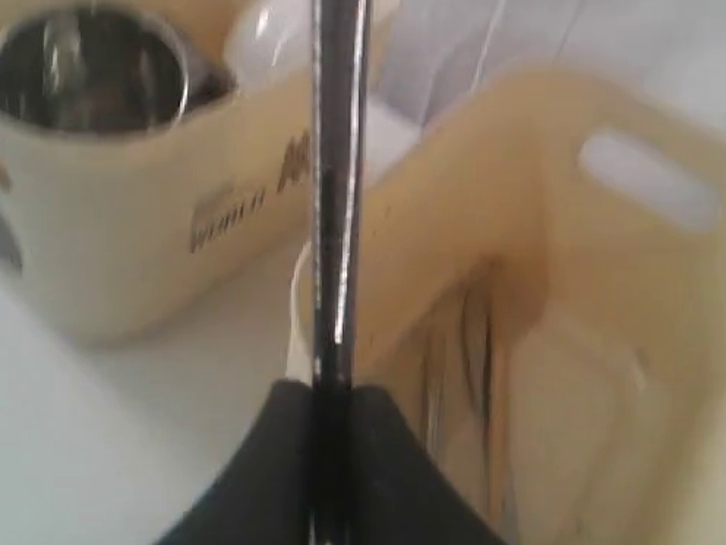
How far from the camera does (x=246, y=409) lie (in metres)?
0.38

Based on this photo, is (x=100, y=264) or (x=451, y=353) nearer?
(x=100, y=264)

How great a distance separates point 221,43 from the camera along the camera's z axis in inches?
20.75

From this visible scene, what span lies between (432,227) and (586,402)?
137mm

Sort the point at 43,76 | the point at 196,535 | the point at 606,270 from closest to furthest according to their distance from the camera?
1. the point at 196,535
2. the point at 43,76
3. the point at 606,270

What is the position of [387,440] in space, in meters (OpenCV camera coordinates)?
(0.003, 0.023, 0.100)

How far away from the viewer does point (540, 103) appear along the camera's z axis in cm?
39.1

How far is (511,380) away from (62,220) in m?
0.26

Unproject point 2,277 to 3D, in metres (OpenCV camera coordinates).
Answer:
(-0.204, 0.003, 0.403)

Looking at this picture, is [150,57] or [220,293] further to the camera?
[220,293]

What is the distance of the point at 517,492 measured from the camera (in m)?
0.38

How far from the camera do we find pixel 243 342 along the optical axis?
0.41 metres

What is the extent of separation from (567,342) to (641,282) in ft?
0.18

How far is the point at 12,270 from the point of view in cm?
37.7

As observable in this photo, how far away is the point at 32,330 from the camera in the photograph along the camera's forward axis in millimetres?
386

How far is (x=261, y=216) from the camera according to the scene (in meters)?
0.40

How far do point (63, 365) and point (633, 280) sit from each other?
0.33m

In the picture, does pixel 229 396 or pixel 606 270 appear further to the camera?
pixel 606 270

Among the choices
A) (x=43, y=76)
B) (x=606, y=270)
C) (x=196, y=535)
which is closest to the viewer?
(x=196, y=535)

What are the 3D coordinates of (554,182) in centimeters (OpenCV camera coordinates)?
(11.3, -5.3, 43.1)

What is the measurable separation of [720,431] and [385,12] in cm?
25.7

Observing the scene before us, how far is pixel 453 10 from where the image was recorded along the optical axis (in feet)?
1.90

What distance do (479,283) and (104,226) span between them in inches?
9.35
